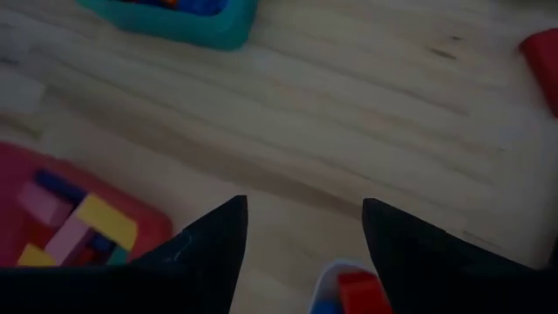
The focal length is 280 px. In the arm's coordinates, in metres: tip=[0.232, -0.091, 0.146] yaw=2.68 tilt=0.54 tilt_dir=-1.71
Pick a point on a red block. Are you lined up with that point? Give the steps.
Red block: pixel (539, 46)
Going straight down, the gripper lands at: (324, 204)
Error right in the picture ≈ 0.188 m
Error up in the picture ≈ 0.136 m
Picture right, in the arm's axes = (cos(yaw), sin(yaw)) = (cos(2.68), sin(2.68)) = (-0.895, 0.445)
Picture up, in the arm's axes = (-sin(yaw), cos(yaw)) = (-0.445, -0.895)
Move = error right × picture right + error up × picture up = 0.188 × (-0.895, 0.445) + 0.136 × (-0.445, -0.895) = (-0.229, -0.038) m
Target = tip + move = (0.232, -0.091) + (-0.229, -0.038) = (0.003, -0.129) m
Distance to move = √((-0.229)² + (-0.038)²) = 0.232 m
Lined up (within 0.02 m)? 0.232 ≥ 0.02, so no
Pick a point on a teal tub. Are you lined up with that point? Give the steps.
Teal tub: pixel (220, 31)
Going straight down, the gripper lands at: (324, 204)
Error right in the picture ≈ -0.090 m
Error up in the picture ≈ 0.155 m
Picture right, in the arm's axes = (cos(yaw), sin(yaw)) = (cos(2.68), sin(2.68)) = (-0.895, 0.445)
Picture up, in the arm's axes = (-sin(yaw), cos(yaw)) = (-0.445, -0.895)
Move = error right × picture right + error up × picture up = -0.090 × (-0.895, 0.445) + 0.155 × (-0.445, -0.895) = (0.012, -0.179) m
Target = tip + move = (0.232, -0.091) + (0.012, -0.179) = (0.244, -0.270) m
Distance to move = √(0.012² + (-0.179)²) = 0.179 m
Lined up (within 0.02 m)? 0.179 ≥ 0.02, so no
